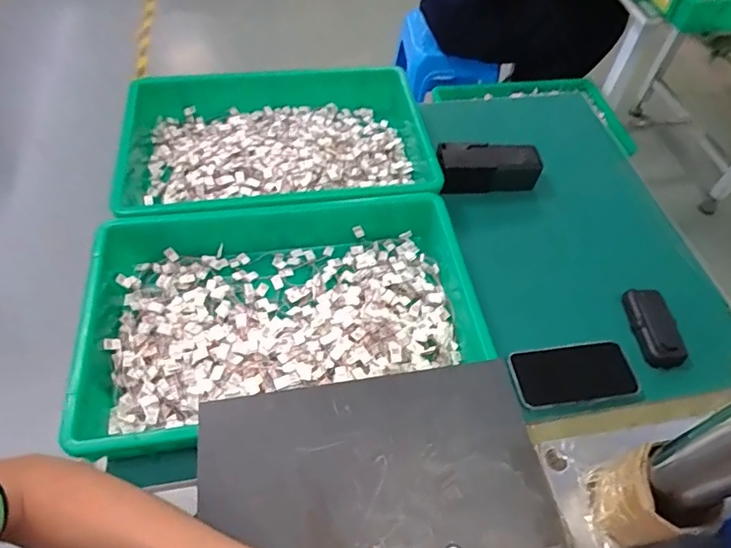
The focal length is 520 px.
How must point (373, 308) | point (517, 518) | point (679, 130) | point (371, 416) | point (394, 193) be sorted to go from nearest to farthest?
point (517, 518), point (371, 416), point (373, 308), point (394, 193), point (679, 130)

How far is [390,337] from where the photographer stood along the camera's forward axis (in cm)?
62.1

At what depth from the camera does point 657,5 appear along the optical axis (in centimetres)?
113.6

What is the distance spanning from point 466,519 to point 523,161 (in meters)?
0.544

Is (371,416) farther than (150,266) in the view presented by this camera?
No

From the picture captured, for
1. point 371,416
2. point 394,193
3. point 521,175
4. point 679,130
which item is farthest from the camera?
point 679,130

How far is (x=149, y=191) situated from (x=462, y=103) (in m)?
0.619

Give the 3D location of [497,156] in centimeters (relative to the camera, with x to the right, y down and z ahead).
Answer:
(20.2, -18.1, 79.4)

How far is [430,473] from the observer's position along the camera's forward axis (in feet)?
1.507

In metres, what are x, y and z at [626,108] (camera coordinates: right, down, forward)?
(1.100, -0.700, 2.188)

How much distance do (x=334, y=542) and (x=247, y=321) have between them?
0.948 ft

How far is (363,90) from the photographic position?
88.3cm

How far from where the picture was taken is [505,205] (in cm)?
82.0

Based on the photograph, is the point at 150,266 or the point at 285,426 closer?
the point at 285,426

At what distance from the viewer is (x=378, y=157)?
82.7cm

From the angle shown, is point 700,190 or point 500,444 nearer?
point 500,444

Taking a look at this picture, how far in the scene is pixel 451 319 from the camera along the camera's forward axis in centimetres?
65.8

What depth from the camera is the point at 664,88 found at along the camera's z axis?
2183 millimetres

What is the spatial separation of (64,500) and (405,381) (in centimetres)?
29.8

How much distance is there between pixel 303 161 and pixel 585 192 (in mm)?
436

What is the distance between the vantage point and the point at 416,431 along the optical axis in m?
0.486

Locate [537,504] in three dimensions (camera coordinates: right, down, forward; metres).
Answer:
(0.148, 0.199, 0.445)

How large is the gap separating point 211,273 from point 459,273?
0.329 m
